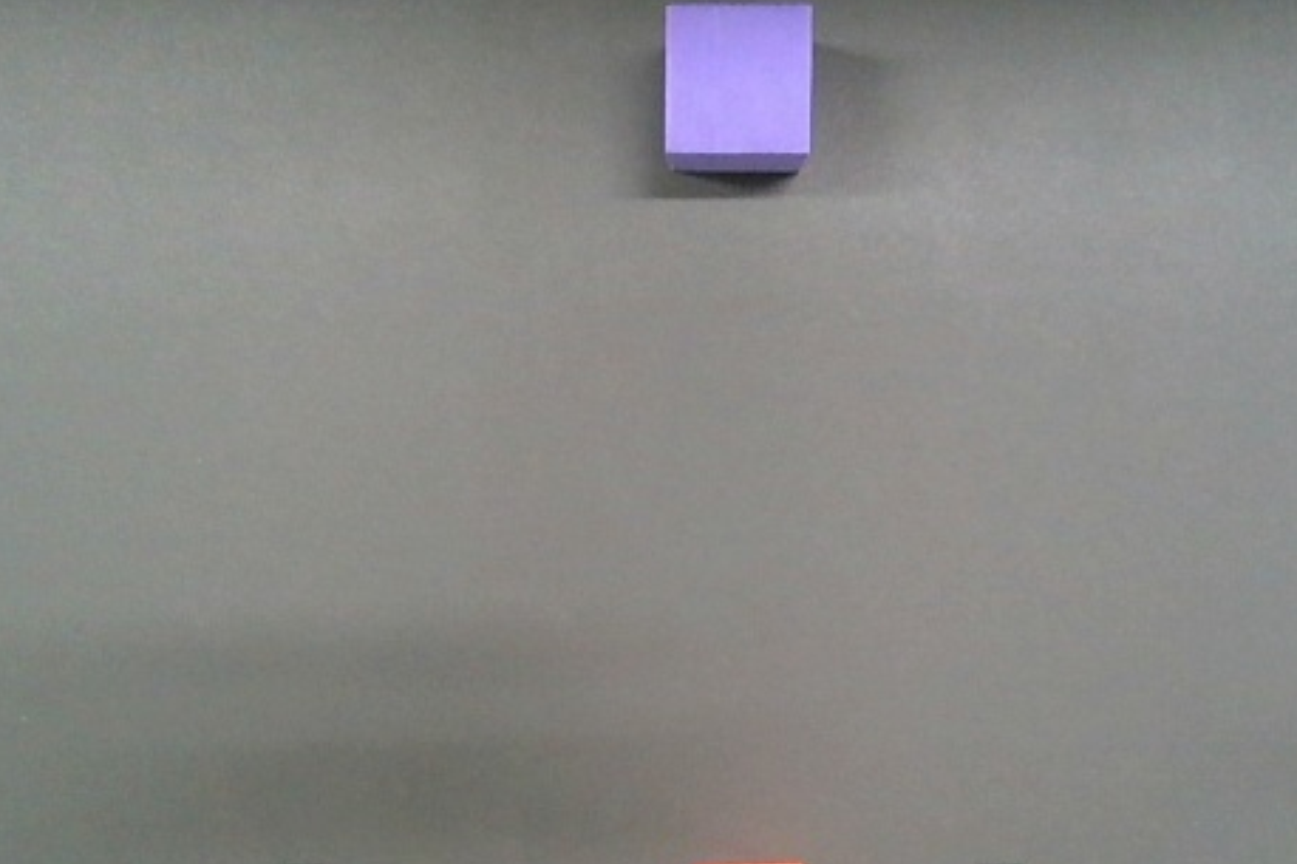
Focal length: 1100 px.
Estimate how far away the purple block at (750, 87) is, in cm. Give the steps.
Real size ~ 6.1 cm
Edge pixels: (666, 87), (811, 87)
Apparent size = 811 - 666 = 145 px
Distance = focal length * real size / apparent size = 1100 * 6.1 / 145 = 46.3 cm
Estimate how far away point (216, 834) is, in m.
0.582
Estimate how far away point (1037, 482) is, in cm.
54.2
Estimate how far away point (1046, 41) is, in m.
0.506
